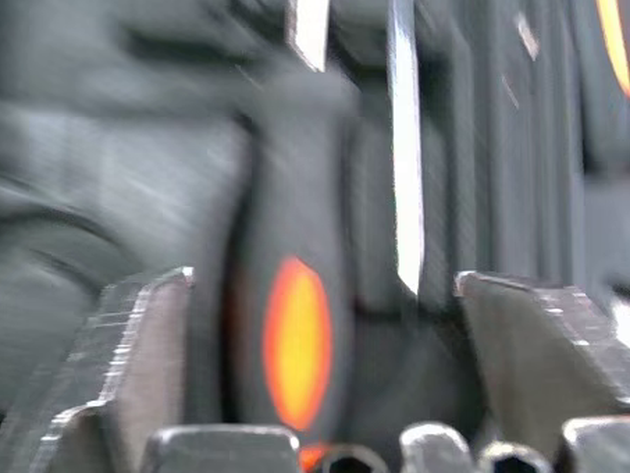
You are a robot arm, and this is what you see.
closest to cam between pixel [91, 398] and pixel [81, 213]? Format: JSON
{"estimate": "pixel [91, 398]"}
How far apart, point to point, are pixel [601, 6] and pixel [381, 399] (centimeters)? Format: JSON
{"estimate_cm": 11.0}
I want to know how far pixel [81, 213] is from pixel [366, 121]. (Unit: centimeters) Format: JSON
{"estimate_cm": 6.9}
Give me the range from the camera to pixel [366, 121]. (Unit: centimeters) Format: JSON
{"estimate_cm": 13.4}
What is the distance between pixel [227, 164] and pixel [91, 398], measured point to point (centimeters)? Format: JSON
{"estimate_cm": 7.2}
